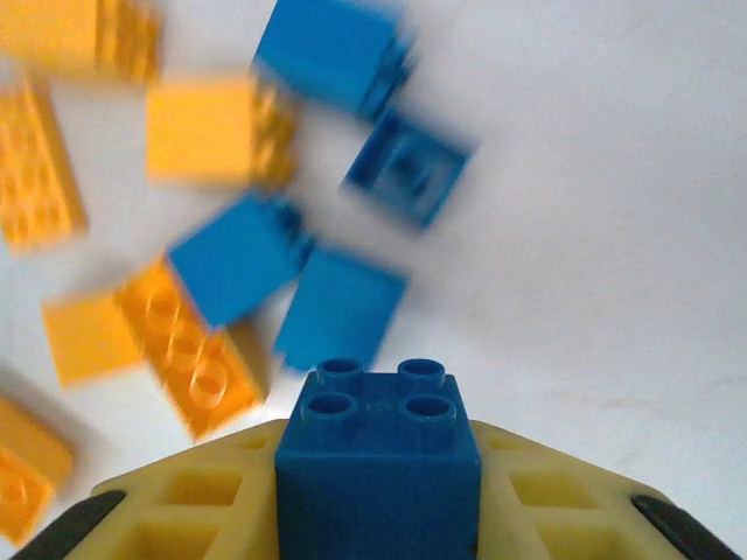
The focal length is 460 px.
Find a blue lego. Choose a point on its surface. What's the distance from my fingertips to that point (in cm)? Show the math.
Where the fingertips would meet: pixel (377, 443), depth ~ 9.4 cm
Blue lego: pixel (377, 457), depth ~ 7.0 cm
Forward = object depth - fingertip depth = 7.0 - 9.4 = -2.4 cm
Right of the fingertips ~ 0.0 cm
Down from the fingertips ~ -0.7 cm
Distance = sqrt(forward**2 + right**2 + down**2) = sqrt((-2.4)**2 + 0.0**2 + (-0.7)**2) = 2.5 cm
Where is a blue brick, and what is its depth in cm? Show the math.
Pixel: (346, 300)
Edge pixels: (293, 298), (383, 335)
Size in the image = sqrt((383 - 293)**2 + (335 - 298)**2) = 97 px
True size ~ 3.1 cm
Distance from the camera = focal length * true size / size in the image = 460 * 3.1 / 97 = 14.7 cm
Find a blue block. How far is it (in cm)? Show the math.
Pixel: (252, 250)
Edge pixels: (190, 296), (300, 216)
Size in the image = sqrt((300 - 190)**2 + (296 - 216)**2) = 136 px
True size ~ 4.6 cm
Distance from the camera = focal length * true size / size in the image = 460 * 4.6 / 136 = 15.6 cm
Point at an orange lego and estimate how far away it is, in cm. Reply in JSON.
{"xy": [42, 212], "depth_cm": 18.5}
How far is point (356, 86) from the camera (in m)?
0.14
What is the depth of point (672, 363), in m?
0.16
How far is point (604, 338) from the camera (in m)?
0.16
